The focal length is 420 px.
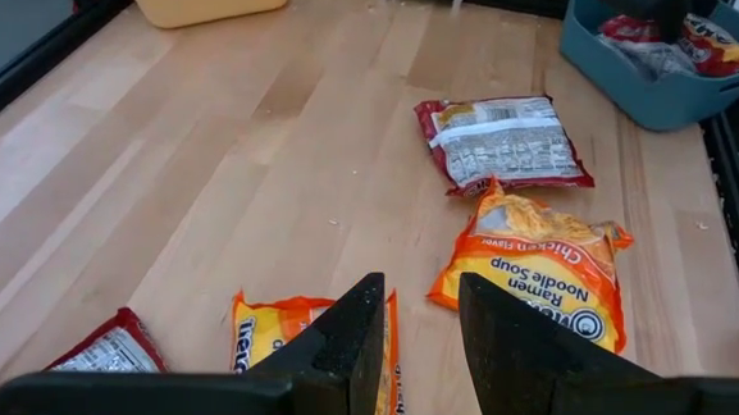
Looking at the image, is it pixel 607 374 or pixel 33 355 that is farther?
pixel 33 355

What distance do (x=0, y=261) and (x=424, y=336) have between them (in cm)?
33.5

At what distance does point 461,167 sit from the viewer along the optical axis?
1.219ft

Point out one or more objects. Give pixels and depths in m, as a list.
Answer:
- orange chicken packet [532,269]: 0.294 m

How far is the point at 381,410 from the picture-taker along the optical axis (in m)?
0.250

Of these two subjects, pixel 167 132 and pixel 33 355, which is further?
pixel 167 132

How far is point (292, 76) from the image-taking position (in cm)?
47.4

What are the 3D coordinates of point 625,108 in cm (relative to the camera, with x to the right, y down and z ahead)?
(28.1, -10.9, 44.5)

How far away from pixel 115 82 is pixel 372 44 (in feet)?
0.963

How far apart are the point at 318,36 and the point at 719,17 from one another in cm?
45.7

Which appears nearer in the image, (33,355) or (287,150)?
(33,355)

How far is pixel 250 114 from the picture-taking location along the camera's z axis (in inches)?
17.19

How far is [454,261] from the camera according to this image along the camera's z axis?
1.045 feet

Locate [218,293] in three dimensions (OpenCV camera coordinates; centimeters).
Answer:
(-11.5, 6.6, 31.9)

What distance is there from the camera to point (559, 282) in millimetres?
287

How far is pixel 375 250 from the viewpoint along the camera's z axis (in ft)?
1.128

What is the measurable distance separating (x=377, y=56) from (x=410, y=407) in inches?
15.29

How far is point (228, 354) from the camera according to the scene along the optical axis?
11.49 inches
